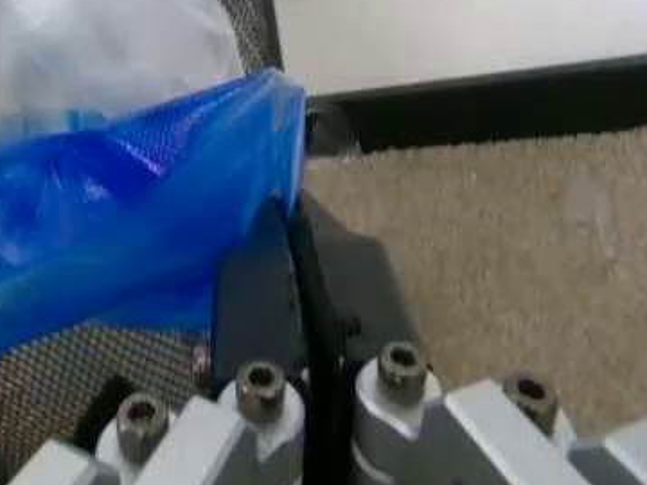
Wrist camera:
Q1. What's the depth of the spot at (478, 164) in this frame?
A1. The depth is 21.0 inches.

Q2. So is the spot at (205, 24) further from the camera than 10 inches, would you say?
A2. No

Q3. Between the spot at (319, 27) and the spot at (45, 220), which is at greater depth?
A3. The spot at (319, 27) is the farther one.

Q4. From the camera, how far is the spot at (105, 284)?
A4. I'd say 4.2 inches.

Q5. Estimate how far from the lens the spot at (356, 17) is.
A5. 20.6 inches or so.

